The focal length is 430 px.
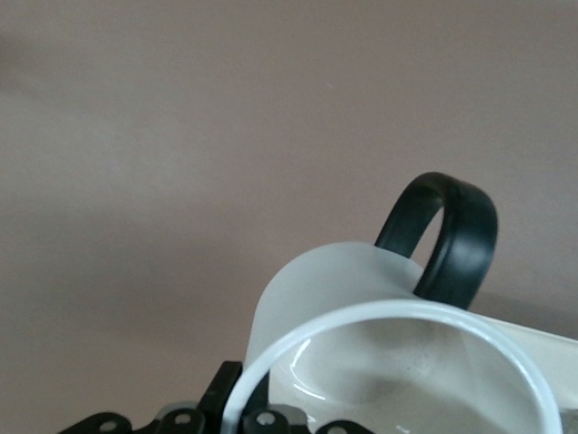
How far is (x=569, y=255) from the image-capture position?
416 millimetres

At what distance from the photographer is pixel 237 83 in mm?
438

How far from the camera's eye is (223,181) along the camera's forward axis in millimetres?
438

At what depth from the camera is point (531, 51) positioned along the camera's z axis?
0.42 m

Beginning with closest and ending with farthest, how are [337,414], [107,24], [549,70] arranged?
1. [337,414]
2. [549,70]
3. [107,24]

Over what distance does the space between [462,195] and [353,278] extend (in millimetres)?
39

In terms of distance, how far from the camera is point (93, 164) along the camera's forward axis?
0.45 meters

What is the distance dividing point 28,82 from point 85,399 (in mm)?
347

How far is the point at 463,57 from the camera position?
42.5cm

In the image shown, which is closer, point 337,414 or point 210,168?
point 337,414

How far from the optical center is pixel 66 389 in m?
0.45

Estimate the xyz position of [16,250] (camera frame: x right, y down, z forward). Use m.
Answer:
(-0.299, 0.036, 0.452)

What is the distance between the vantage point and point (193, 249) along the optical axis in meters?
0.44

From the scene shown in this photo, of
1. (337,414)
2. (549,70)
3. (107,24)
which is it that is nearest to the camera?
(337,414)

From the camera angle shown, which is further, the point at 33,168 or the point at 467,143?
the point at 33,168

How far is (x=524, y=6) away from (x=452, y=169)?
16.4cm

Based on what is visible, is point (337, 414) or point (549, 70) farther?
point (549, 70)

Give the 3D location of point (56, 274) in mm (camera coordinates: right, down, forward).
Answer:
(-252, 62, 448)

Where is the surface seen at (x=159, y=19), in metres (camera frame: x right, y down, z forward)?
(-0.134, -0.203, 0.444)

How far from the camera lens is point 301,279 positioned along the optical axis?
0.487ft

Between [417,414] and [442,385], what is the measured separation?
0.65 inches

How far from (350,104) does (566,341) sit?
30.4cm

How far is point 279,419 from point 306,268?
56 mm
